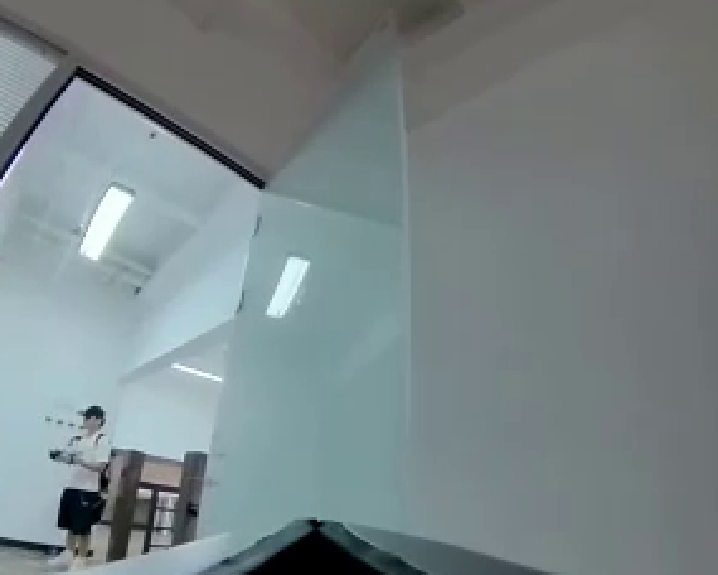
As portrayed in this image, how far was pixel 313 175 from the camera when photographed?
1193 millimetres

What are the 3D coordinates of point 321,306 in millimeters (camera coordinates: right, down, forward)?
(-90, 45, 905)

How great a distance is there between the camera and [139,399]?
393.6 cm

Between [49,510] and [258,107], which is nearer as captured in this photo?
[258,107]

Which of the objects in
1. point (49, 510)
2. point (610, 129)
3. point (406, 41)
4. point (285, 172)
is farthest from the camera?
point (49, 510)

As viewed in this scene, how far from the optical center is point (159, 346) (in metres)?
3.259

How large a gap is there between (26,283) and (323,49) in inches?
160.67

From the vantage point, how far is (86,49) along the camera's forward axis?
1101mm

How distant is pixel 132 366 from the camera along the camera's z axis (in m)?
3.685

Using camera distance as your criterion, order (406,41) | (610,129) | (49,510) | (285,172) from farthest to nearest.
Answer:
(49,510) > (406,41) > (285,172) > (610,129)

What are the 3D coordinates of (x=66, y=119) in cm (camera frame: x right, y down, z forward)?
(-244.3, -151.2, 262.6)

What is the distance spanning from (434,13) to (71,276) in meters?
4.625

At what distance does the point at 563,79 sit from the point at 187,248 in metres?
3.567

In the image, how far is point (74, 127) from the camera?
2.695 m

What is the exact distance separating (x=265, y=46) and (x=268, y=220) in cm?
124.5

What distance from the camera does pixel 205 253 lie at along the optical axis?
332.2 centimetres

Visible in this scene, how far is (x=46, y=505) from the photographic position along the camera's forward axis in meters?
2.896

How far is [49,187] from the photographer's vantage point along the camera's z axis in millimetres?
3185

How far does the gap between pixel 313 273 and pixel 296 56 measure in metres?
1.833

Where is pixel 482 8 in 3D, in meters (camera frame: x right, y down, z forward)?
(0.703, -1.562, 1.887)

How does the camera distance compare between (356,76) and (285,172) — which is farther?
(285,172)

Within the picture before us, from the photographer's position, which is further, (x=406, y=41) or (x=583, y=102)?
(x=406, y=41)

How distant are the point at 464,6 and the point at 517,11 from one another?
1.436 feet
